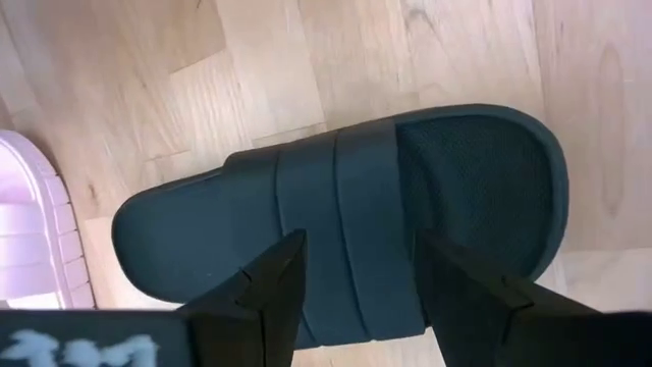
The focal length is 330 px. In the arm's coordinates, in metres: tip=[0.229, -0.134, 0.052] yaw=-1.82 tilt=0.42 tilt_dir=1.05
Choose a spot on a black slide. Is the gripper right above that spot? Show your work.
Black slide: at (346, 224)
Where the gripper would land: (370, 229)
Error right in the picture: about -0.008 m
Error up in the picture: about 0.001 m
Picture right, in the arm's axes = (cos(yaw), sin(yaw)) = (cos(-1.82), sin(-1.82)) = (-0.247, -0.969)
Picture up, in the arm's axes = (-sin(yaw), cos(yaw)) = (0.969, -0.247)
Move = error right * picture right + error up * picture up = -0.008 * (-0.247, -0.969) + 0.001 * (0.969, -0.247) = (0.003, 0.008) m
Goal = tip + move = (0.229, -0.134) + (0.003, 0.008) = (0.232, -0.126) m
Distance to move = sqrt(0.003^2 + 0.008^2) = 0.009 m
Lined up (within 0.02 m)? 0.009 < 0.02, so yes
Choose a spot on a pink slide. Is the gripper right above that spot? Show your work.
Pink slide: at (30, 234)
Where the gripper would land: (370, 229)
Error right in the picture: about -0.267 m
Error up in the picture: about -0.051 m
Picture right, in the arm's axes = (cos(yaw), sin(yaw)) = (cos(-1.82), sin(-1.82)) = (-0.247, -0.969)
Picture up, in the arm's axes = (-sin(yaw), cos(yaw)) = (0.969, -0.247)
Move = error right * picture right + error up * picture up = -0.267 * (-0.247, -0.969) + (-0.051) * (0.969, -0.247) = (0.017, 0.271) m
Goal = tip + move = (0.229, -0.134) + (0.017, 0.271) = (0.246, 0.137) m
Distance to move = sqrt(0.017^2 + 0.271^2) = 0.272 m
Lined up (within 0.02 m)? 0.272 >= 0.02, so no
